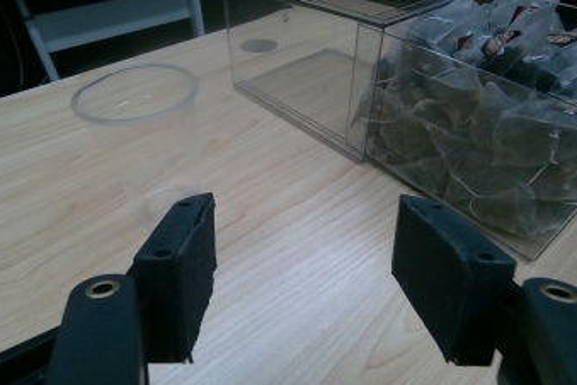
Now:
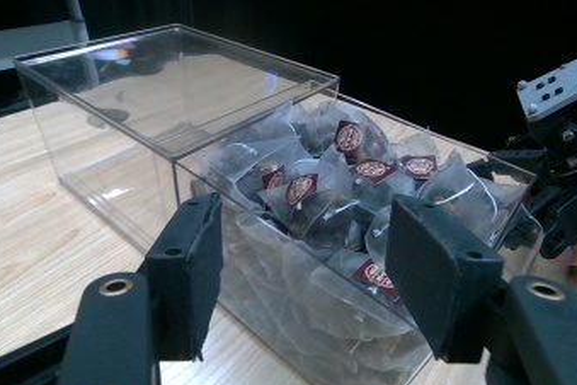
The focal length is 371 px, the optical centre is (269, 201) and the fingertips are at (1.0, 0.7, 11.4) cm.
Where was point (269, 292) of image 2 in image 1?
[450, 143]
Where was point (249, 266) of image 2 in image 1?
[432, 122]
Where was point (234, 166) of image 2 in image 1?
[432, 32]
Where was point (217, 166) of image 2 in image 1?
[415, 34]
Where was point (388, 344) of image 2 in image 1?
[572, 168]
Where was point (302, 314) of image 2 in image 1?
[484, 155]
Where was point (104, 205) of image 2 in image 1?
[277, 103]
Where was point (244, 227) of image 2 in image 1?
[440, 79]
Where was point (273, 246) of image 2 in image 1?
[470, 90]
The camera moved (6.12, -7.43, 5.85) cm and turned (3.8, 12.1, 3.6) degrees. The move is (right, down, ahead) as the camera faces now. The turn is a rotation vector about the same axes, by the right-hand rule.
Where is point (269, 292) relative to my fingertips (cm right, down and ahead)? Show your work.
Same point in image 1: (450, 143)
Lens distortion: small
Without the rotation = (450, 143) rotated by (-3.8, -12.1, -3.6) degrees = (357, 163)
Parallax in y = 163 - 292 = -129 px
Pixels from centre = 163 - 201 = -38 px
Depth = (focal length * move down - pixels from centre * move ahead) / parallax = (371 * (-7.43) - (-38) * 5.85) / (-129) = (-2756.53 - (-222.3)) / (-129) = -2534.23 / (-129) = 19.6 cm
Right of the camera = (x - centre x) * depth / focal length = (269 - 269) * 19.6 / 371 = 0.0 cm
Down from the camera = (y - centre y) * depth / focal length = (292 - 201) * 19.6 / 371 = 4.8 cm
From the fingertips = (right, down, depth) - fingertips = (0.0, 4.8, 19.6) - (1.0, 0.7, 11.4) = (-1.0, 4.1, 8.2) cm
Between the fingers? no
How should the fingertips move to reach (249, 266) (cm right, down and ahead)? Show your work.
Same point in image 1: (432, 122)
Lens distortion: small
Without the rotation = (432, 122) rotated by (-3.8, -12.1, -3.6) degrees = (340, 145)
Parallax in y = 145 - 266 = -121 px
Pixels from centre = 145 - 201 = -56 px
Depth = (focal length * move down - pixels from centre * move ahead) / parallax = (371 * (-7.43) - (-56) * 5.85) / (-121) = (-2756.53 - (-327.6)) / (-121) = -2428.93 / (-121) = 20.1 cm
Right of the camera = (x - centre x) * depth / focal length = (249 - 269) * 20.1 / 371 = -1.1 cm
Down from the camera = (y - centre y) * depth / focal length = (266 - 201) * 20.1 / 371 = 3.5 cm
From the fingertips = (right, down, depth) - fingertips = (-1.1, 3.5, 20.1) - (1.0, 0.7, 11.4) = (-2.1, 2.8, 8.7) cm
Between the fingers? no
